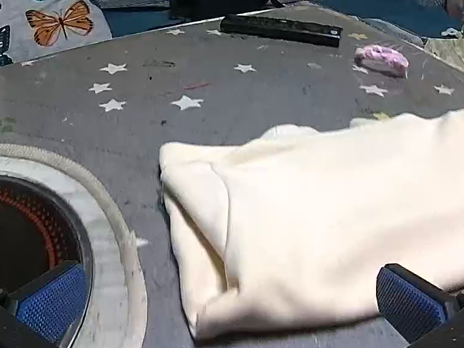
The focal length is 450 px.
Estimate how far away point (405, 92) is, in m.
0.457
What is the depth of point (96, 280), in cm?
25.2
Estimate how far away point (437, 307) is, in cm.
10.0
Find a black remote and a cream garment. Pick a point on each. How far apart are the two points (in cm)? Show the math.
Black remote: pixel (234, 24), depth ≈ 59.5 cm
Cream garment: pixel (288, 224), depth ≈ 24.9 cm
Gap across the image ≈ 21.8 cm
Depth gap = 59.5 − 24.9 = 34.6 cm
Straight-line distance = √(gap across the image² + depth gap²) = √(21.8² + 34.6²) = 40.9 cm
